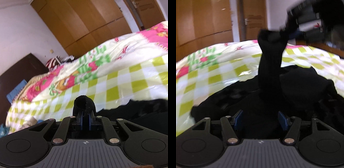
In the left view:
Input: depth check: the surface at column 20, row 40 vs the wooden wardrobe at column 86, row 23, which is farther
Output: I'd go with the wooden wardrobe at column 86, row 23.
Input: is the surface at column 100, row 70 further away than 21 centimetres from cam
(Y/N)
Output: Y
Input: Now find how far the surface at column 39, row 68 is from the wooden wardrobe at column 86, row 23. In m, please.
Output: About 1.333 metres, straight-line.
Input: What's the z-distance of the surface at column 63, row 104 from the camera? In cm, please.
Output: It's 51.9 centimetres away.
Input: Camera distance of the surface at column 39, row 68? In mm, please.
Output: It's roughly 1486 millimetres from the lens.
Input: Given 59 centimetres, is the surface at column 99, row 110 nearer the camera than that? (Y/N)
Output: Y
